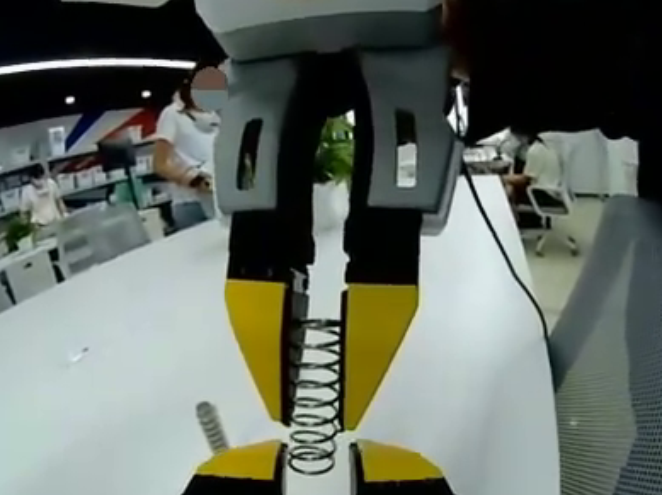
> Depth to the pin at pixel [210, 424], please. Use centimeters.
Roughly 21.9cm
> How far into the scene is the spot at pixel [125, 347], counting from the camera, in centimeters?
Roughly 44.0cm
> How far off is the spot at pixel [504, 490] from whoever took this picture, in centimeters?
Roughly 17.2cm
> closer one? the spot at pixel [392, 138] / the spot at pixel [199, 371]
The spot at pixel [392, 138]
